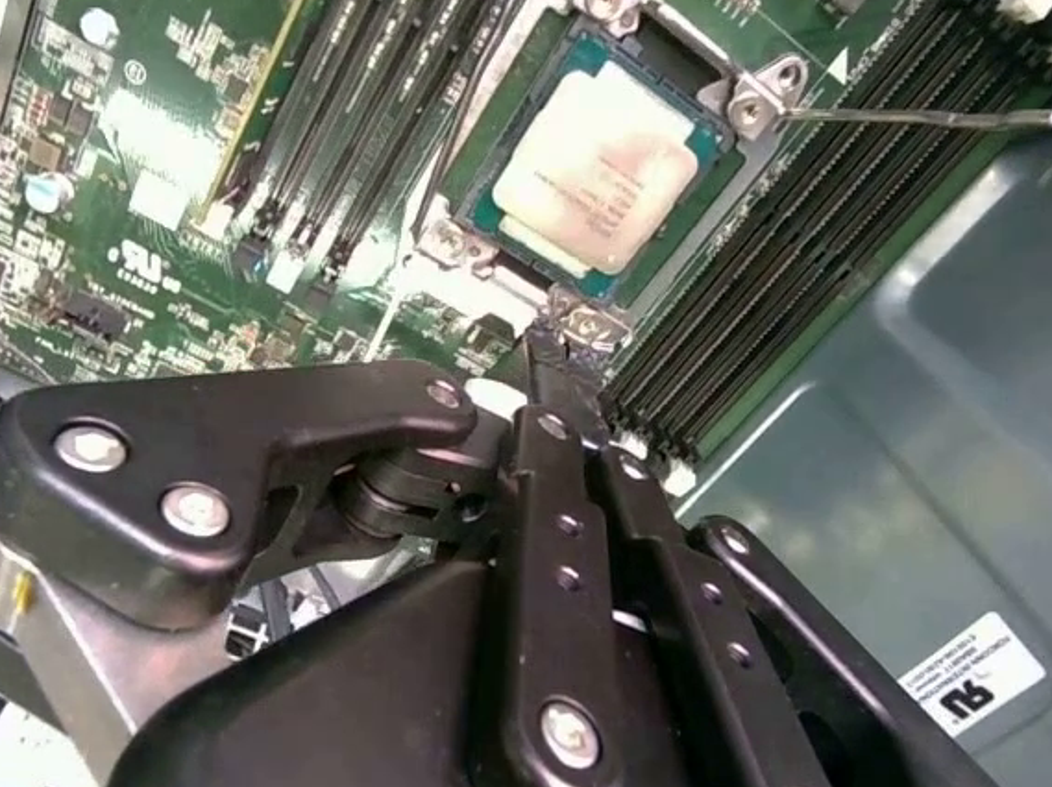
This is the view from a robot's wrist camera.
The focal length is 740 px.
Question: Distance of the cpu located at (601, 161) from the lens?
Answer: Approximately 18.7 centimetres.

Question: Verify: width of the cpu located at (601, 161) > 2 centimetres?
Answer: Yes.

